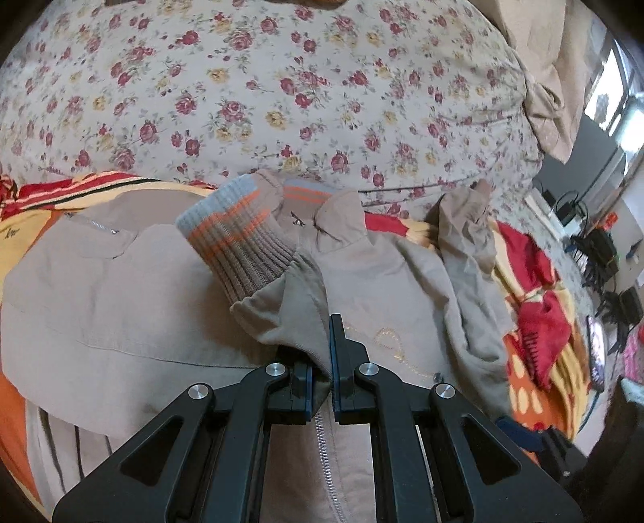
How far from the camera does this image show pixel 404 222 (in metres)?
0.392

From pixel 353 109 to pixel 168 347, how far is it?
0.354m

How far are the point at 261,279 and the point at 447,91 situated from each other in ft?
1.584

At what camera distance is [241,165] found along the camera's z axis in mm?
284

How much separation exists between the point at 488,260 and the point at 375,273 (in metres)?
0.245

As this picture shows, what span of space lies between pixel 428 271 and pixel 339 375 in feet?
0.740

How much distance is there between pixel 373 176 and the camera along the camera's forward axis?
0.344 m

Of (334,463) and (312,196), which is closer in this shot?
(334,463)

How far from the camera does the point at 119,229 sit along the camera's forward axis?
0.588 ft

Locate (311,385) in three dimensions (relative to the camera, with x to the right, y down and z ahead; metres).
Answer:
(-0.002, 0.042, 0.078)

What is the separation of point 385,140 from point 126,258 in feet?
1.177

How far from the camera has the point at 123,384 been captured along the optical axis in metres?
0.113

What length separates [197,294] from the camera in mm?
167

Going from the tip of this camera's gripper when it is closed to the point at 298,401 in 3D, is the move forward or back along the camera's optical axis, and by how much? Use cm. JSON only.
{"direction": "back", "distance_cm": 5.9}

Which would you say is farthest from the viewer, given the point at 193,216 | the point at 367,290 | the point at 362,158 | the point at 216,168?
the point at 362,158

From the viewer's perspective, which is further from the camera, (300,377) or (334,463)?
(334,463)

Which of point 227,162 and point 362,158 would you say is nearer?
point 227,162

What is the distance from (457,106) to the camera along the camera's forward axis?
0.357m

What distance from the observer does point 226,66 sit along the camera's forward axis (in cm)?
22.8

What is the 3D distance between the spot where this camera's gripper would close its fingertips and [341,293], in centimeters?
7.9

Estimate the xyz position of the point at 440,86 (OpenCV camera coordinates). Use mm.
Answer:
(226, -328, 332)

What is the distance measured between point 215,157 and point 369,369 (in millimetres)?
294

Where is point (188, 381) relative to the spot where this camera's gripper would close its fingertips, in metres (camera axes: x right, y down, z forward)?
(-0.085, 0.042, 0.003)

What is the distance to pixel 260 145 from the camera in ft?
0.918

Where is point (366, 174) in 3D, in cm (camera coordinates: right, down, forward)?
(6.9, -12.9, 34.0)

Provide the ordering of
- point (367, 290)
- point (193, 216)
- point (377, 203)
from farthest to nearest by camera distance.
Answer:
point (377, 203)
point (367, 290)
point (193, 216)

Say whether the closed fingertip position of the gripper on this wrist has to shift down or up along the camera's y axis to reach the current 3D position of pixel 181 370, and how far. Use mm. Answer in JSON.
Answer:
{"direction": "down", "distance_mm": 36}
